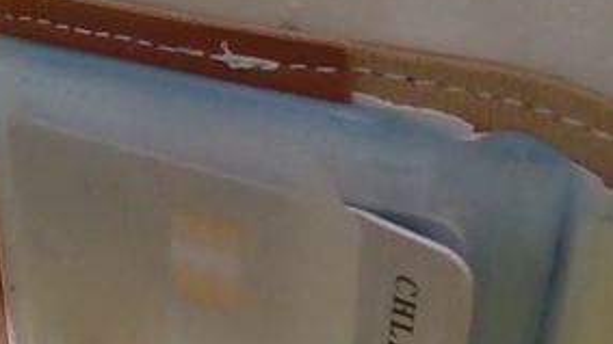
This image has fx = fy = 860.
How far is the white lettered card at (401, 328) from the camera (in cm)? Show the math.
Physical span ≈ 1.1 cm
Edges: (358, 328), (468, 328)
Span in pixels = 468 − 358 = 110 px
Distance = focal length × physical span ÷ span in pixels = 860 × 1.1 ÷ 110 = 8.6 cm
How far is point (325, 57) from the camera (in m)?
0.09
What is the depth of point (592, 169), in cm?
7.6
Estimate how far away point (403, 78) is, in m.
0.08
